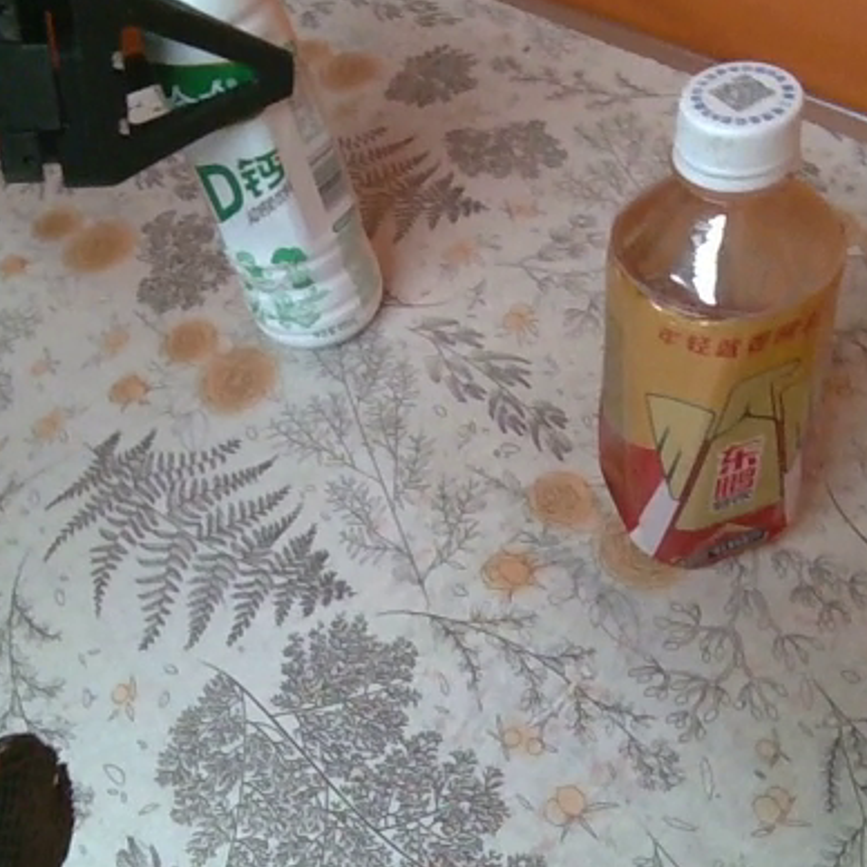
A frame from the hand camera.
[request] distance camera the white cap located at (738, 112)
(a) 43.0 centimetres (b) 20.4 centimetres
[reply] b
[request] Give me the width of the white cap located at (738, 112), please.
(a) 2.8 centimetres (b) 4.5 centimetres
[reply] a
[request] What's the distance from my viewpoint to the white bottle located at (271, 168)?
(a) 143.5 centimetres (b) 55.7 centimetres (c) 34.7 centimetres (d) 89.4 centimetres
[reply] c
